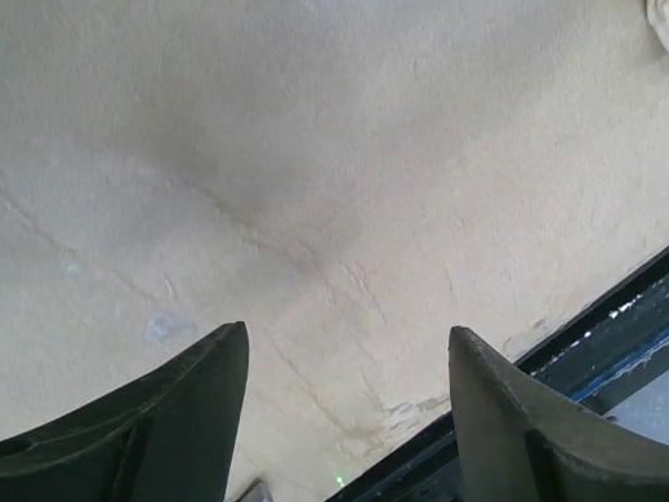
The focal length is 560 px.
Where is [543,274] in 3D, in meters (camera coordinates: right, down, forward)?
(0.099, 0.011, 0.257)

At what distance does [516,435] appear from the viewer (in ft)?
0.256

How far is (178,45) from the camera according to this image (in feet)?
0.457

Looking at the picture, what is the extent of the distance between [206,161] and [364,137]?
0.049 m

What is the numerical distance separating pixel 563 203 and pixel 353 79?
117mm

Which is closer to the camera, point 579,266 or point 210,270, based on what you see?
point 210,270

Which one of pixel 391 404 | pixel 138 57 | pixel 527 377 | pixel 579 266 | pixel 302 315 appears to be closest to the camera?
pixel 527 377

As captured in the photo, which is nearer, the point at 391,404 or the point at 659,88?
the point at 659,88

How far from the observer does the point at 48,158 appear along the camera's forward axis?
14.8cm

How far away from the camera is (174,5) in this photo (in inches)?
5.24

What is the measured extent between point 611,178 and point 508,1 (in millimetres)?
105

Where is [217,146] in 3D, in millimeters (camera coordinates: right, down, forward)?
(-33, -30, 160)

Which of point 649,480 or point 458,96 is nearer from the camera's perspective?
point 649,480

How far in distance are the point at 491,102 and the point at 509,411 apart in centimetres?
12.4

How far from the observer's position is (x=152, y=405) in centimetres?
9.1

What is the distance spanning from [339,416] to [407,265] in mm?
100

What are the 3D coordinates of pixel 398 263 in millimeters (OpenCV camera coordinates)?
(26, 5, 219)

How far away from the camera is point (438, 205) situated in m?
0.205

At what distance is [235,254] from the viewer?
18.9cm

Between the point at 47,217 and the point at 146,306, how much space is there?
46mm

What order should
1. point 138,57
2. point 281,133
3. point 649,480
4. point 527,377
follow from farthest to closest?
point 281,133 → point 138,57 → point 527,377 → point 649,480

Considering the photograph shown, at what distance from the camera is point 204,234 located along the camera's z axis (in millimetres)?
179

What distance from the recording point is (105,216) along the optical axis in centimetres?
16.4
